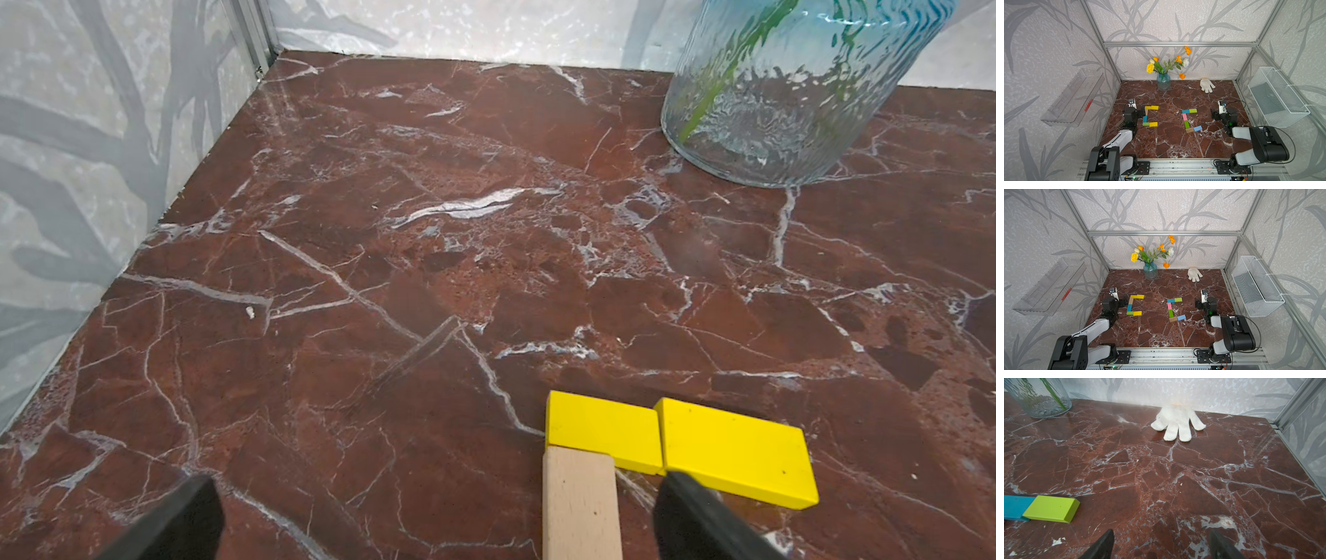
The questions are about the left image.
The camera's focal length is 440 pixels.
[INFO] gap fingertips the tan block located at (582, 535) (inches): 5
